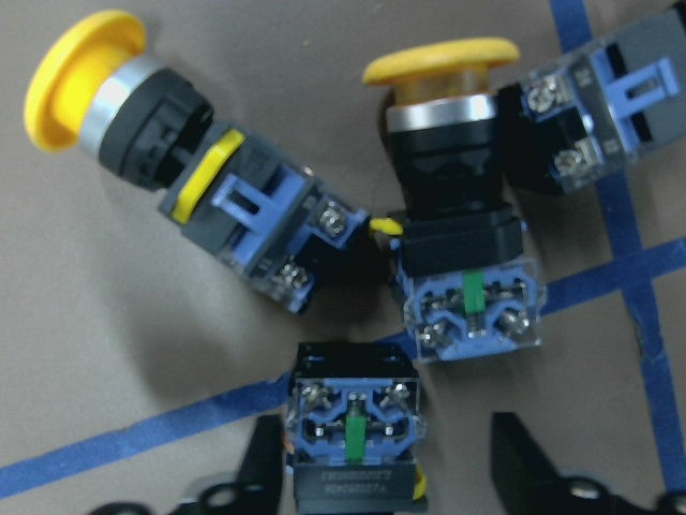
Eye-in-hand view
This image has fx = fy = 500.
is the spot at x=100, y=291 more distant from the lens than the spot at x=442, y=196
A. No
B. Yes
B.
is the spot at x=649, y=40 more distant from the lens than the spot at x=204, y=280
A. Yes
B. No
B.
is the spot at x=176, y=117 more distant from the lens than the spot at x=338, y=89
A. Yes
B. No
B.
